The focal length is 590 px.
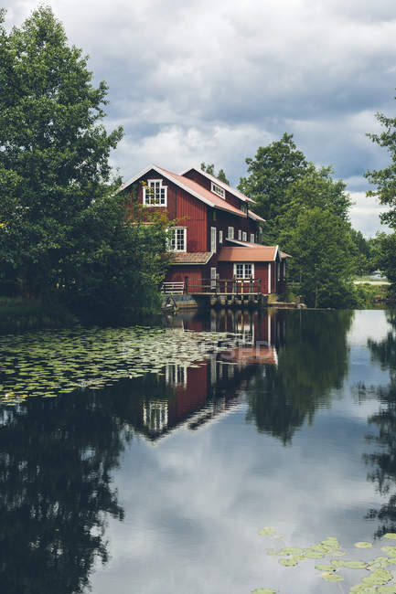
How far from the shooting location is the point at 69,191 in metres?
26.9

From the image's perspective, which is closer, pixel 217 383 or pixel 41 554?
pixel 41 554

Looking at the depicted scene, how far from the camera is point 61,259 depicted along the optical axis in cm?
2900

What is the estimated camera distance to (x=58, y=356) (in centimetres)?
1728

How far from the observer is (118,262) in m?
31.2

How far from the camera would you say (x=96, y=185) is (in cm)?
2870

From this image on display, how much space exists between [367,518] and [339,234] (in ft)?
221

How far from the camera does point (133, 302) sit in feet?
112

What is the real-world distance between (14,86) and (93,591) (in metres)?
28.8

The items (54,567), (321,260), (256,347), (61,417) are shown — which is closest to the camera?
(54,567)

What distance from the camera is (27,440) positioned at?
8820 millimetres

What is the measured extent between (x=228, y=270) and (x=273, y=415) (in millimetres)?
47379

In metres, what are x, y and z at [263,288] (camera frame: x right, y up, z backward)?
(6.42, 0.85, -57.06)

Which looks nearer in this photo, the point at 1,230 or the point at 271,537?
the point at 271,537

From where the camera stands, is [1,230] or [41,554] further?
[1,230]

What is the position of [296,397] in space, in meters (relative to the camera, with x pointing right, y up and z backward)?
(2.05, -2.08, -12.16)

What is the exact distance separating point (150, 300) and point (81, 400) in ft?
79.4

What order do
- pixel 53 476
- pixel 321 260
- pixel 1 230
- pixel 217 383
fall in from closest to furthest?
pixel 53 476 → pixel 217 383 → pixel 1 230 → pixel 321 260

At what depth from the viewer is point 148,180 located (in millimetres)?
54188

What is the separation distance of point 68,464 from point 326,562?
383 cm

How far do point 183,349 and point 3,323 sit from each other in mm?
9891

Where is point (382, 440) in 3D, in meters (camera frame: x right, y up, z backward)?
(2.84, -2.20, -9.00)

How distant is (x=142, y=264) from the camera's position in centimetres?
3316
